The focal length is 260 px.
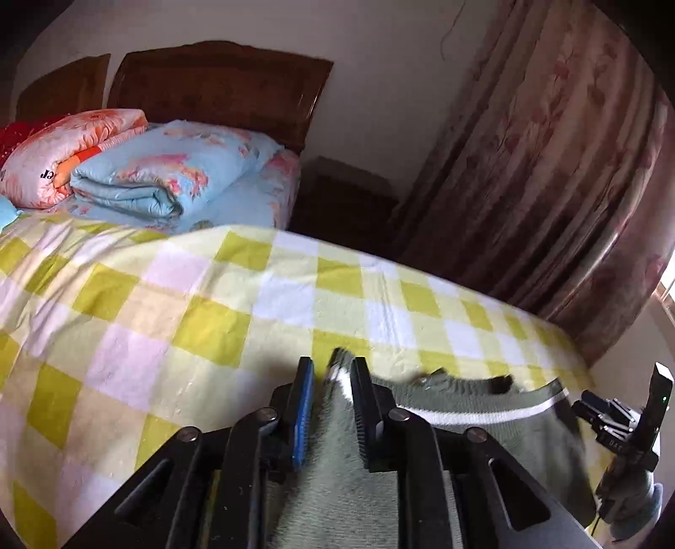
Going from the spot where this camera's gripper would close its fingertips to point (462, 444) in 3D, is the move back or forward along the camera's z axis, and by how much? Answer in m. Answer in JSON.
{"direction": "back", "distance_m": 0.068}

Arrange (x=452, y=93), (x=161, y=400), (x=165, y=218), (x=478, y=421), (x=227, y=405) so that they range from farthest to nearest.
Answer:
(x=452, y=93), (x=165, y=218), (x=478, y=421), (x=227, y=405), (x=161, y=400)

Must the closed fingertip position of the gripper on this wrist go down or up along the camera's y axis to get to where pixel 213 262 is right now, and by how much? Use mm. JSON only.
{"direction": "up", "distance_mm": 67}

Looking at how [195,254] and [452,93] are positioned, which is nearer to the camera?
[195,254]

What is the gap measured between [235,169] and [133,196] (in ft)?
1.204

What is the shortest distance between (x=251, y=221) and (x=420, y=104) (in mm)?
1295

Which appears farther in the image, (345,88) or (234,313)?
(345,88)

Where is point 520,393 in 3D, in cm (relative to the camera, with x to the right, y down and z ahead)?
(22.1, 11.6, 22.9)

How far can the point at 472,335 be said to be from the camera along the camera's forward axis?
1.029 feet

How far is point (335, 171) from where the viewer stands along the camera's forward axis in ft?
4.275

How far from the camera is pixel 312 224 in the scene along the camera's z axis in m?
1.395

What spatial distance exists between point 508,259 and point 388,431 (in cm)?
84.5

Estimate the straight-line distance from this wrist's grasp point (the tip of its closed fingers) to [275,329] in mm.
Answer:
104

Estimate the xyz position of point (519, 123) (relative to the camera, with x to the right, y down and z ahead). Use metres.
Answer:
(0.728, -0.666, 0.640)

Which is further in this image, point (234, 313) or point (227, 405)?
point (234, 313)

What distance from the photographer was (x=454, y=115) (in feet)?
3.607

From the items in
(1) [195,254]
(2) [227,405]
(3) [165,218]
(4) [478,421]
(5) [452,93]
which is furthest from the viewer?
(5) [452,93]

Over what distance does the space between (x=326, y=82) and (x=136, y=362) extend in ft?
5.136

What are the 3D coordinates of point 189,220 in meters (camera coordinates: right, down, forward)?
(-0.371, -0.192, 0.583)

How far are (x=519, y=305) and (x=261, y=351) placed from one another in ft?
2.280

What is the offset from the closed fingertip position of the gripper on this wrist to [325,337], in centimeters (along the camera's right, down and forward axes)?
(-0.6, 0.4, 10.4)

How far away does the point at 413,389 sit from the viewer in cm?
20.2

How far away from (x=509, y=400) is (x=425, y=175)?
1.441m

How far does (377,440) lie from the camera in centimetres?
7.0

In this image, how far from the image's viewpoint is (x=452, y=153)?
3.644ft

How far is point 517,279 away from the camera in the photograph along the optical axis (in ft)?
2.089

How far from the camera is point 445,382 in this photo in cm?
21.6
